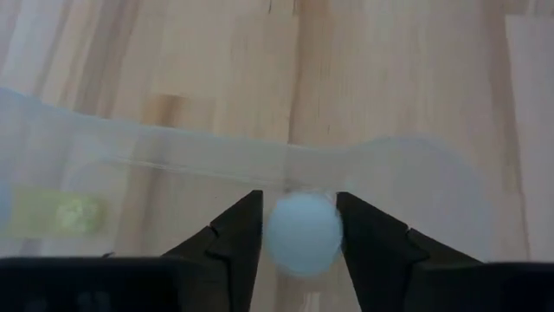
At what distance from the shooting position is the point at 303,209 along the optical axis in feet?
0.300

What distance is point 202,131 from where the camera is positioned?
165 mm

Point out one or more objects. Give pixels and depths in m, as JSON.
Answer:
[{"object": "white-capped medicine bottle", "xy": [302, 233], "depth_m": 0.090}]

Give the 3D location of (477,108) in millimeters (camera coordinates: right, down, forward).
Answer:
(122, -31, 171)

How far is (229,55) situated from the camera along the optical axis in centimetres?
17.8

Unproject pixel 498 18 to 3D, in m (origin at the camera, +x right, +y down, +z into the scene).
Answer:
(0.148, -0.095, 0.187)

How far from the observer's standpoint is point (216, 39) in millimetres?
180

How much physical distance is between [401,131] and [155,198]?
0.147 meters

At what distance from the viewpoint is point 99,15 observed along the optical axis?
18.4 cm

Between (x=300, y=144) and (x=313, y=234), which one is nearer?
(x=313, y=234)

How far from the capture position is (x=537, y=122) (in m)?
0.169

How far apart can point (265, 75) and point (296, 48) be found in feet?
0.091

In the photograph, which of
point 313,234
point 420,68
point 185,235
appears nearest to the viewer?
point 313,234

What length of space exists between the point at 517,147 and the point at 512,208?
0.037 m

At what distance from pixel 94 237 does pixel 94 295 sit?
140 mm

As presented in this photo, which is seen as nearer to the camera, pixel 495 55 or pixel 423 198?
pixel 423 198

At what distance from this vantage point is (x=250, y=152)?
0.163 m

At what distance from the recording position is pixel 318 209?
0.299 feet
